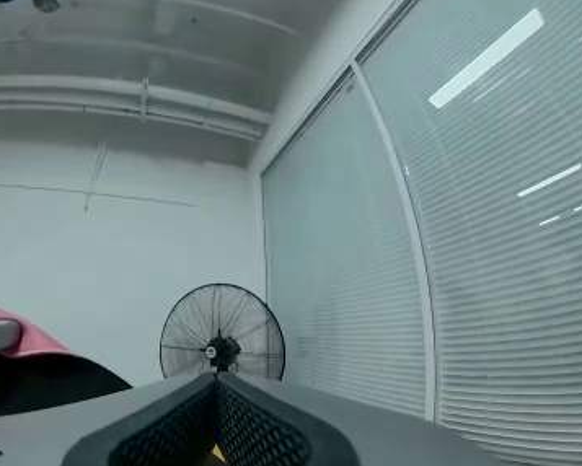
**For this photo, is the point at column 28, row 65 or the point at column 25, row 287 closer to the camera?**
The point at column 25, row 287, by the look of it.

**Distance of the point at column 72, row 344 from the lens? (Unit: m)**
About 1.0 m.

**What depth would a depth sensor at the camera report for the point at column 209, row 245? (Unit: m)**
Roughly 1.7 m.

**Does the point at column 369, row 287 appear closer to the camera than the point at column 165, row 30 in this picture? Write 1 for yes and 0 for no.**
1

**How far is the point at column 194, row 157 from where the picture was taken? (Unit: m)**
1.9 m.

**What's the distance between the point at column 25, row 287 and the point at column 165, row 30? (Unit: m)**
Straight line: 2.3 m.

